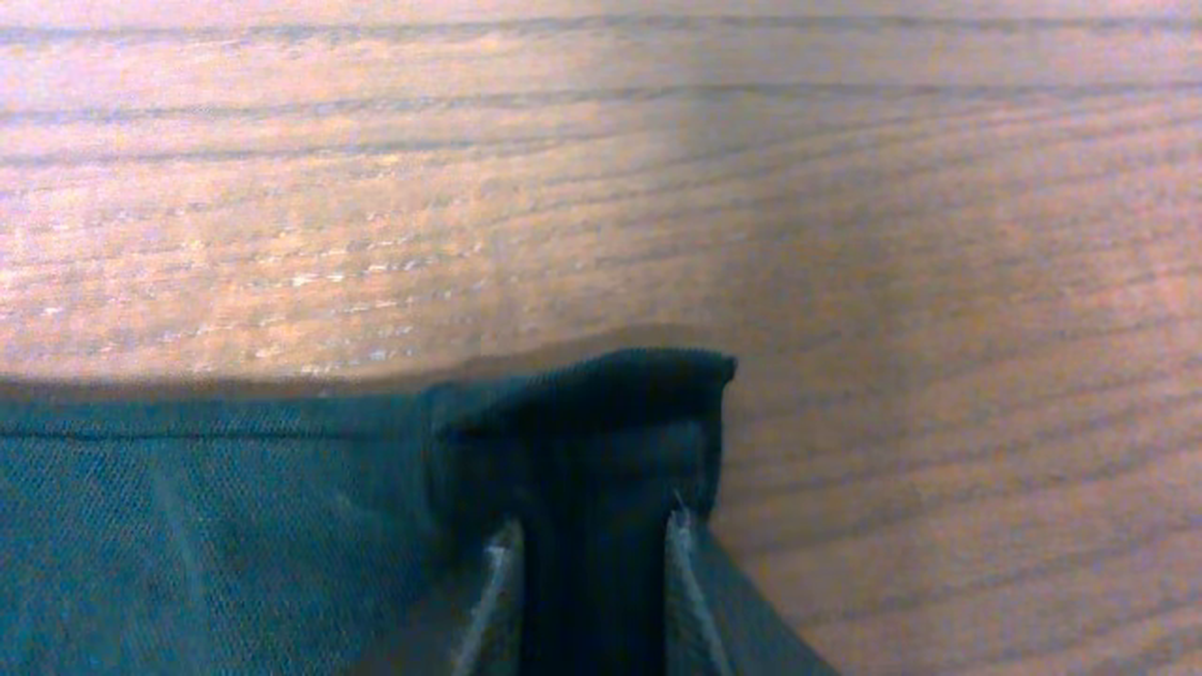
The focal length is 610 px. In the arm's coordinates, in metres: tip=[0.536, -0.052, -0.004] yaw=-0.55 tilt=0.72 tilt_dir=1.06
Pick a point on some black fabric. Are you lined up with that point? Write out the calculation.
Black fabric: pixel (245, 536)
Going straight down, the gripper lands at: (594, 557)
Offset right in the image ≈ -0.058 m
Offset up in the image ≈ 0.003 m
Image right, in the arm's axes = (cos(yaw), sin(yaw)) = (cos(-0.55), sin(-0.55)) = (0.853, -0.523)
Image up, in the arm's axes = (-sin(yaw), cos(yaw)) = (0.523, 0.853)
Move = offset right × image right + offset up × image up = -0.058 × (0.853, -0.523) + 0.003 × (0.523, 0.853) = (-0.048, 0.033) m
New position = tip + move = (0.536, -0.052) + (-0.048, 0.033) = (0.488, -0.019) m
Distance to move = √((-0.048)² + 0.033²) = 0.058 m
Lined up (within 0.02 m)? 0.058 ≥ 0.02, so no
